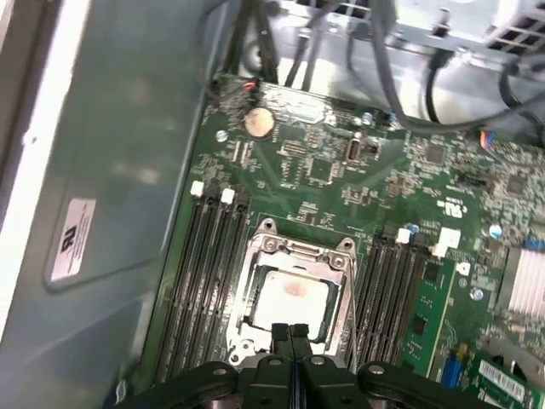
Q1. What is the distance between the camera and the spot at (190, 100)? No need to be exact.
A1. around 0.21 m

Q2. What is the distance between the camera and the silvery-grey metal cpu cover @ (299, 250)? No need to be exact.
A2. around 0.23 m

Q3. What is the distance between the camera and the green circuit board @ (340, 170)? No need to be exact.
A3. around 0.23 m

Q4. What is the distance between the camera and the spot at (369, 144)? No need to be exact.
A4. around 0.23 m

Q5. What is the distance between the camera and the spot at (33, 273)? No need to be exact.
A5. around 0.11 m

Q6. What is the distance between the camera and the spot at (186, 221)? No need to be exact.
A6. around 0.23 m

